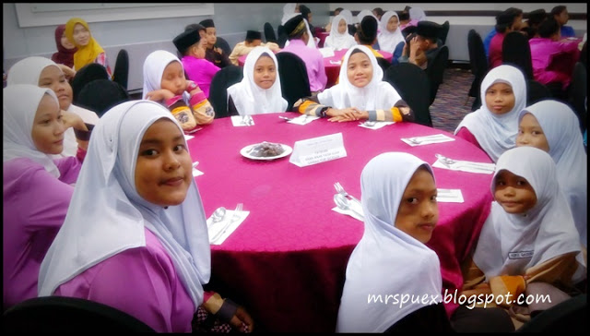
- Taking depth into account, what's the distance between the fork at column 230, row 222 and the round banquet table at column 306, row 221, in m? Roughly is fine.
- About 0.3 metres.
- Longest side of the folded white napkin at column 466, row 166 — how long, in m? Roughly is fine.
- About 0.3 metres.
